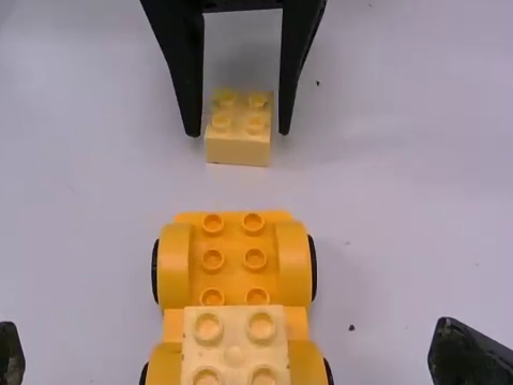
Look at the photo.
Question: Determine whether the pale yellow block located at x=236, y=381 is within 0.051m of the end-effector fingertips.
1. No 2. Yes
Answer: 2

